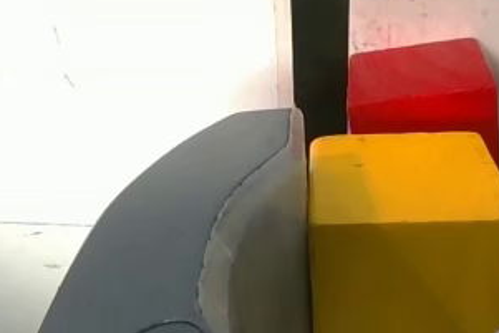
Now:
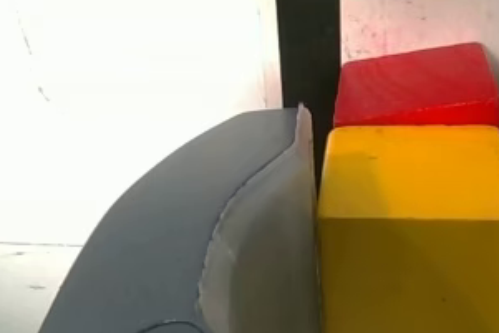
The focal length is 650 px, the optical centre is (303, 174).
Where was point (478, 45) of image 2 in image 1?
[474, 40]
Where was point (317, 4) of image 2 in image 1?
[328, 0]
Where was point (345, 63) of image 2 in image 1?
[353, 55]
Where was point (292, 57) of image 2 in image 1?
[304, 48]
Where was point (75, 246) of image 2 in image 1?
[87, 228]
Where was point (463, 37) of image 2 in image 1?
[460, 32]
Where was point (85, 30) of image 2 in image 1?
[111, 21]
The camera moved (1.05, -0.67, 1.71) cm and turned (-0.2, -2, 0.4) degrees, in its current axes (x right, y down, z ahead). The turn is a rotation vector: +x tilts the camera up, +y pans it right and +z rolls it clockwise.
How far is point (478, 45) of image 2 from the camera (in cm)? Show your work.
Match in image 1: (474, 40)
Lens distortion: small
Without the rotation = (474, 40) rotated by (0.2, 2, -0.4) degrees = (498, 35)
Disparity in x = 498 - 478 = 20 px
Pixels from centre = 498 - 303 = 195 px
Depth = (focal length × move right - pixels from centre × move ahead) / disparity = (650 × 1.05 - 195 × 1.71) / 20 = (682.5 - 333.45) / 20 = 349.05 / 20 = 17.5 cm
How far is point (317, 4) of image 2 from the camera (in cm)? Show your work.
Match in image 1: (328, 0)
Lens distortion: small
Without the rotation = (328, 0) rotated by (0.2, 2, -0.4) degrees = (350, -3)
Disparity in x = 350 - 317 = 33 px
Pixels from centre = 350 - 303 = 47 px
Depth = (focal length × move right - pixels from centre × move ahead) / disparity = (650 × 1.05 - 47 × 1.71) / 33 = (682.5 - 80.37) / 33 = 602.13 / 33 = 18.2 cm
